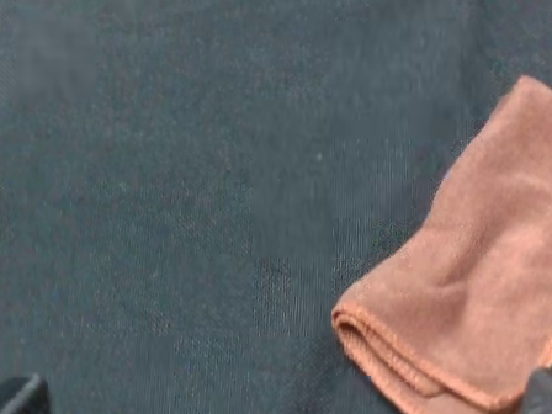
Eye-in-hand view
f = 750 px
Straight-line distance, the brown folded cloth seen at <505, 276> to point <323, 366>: 0.092 m.
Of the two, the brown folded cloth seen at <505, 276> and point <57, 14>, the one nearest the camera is the brown folded cloth seen at <505, 276>.
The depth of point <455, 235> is 0.339 m.
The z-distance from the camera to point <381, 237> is 0.372 m.
